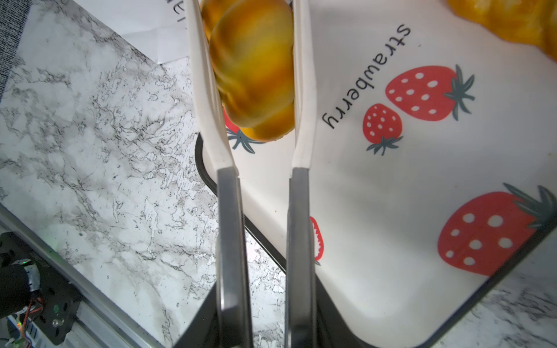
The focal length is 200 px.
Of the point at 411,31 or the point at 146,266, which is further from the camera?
the point at 146,266

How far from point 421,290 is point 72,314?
1.378 ft

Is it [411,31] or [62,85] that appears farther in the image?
[62,85]

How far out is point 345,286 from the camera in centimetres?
17.4

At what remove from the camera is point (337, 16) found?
196 mm

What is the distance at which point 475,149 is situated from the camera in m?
0.156

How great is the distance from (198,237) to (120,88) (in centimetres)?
23.4

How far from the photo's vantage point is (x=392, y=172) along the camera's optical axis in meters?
0.172

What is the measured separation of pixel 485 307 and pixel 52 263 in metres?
0.513

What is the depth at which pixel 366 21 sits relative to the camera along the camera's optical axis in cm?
18.8

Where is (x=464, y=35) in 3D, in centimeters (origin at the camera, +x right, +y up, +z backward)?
(16.5, 10.4, -16.4)

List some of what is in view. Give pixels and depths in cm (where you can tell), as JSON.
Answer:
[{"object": "glossy bun", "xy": [256, 69]}, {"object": "strawberry-print tray", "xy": [392, 241], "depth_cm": 16.7}]

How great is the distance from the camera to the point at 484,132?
6.12 inches

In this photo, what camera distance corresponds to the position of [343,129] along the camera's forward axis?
0.611 ft

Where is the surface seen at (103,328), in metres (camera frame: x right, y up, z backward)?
(-0.218, -0.199, -0.255)

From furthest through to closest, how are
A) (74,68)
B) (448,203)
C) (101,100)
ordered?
1. (74,68)
2. (101,100)
3. (448,203)

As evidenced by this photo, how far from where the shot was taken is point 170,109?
0.253 m

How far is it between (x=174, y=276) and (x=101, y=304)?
12.6 centimetres
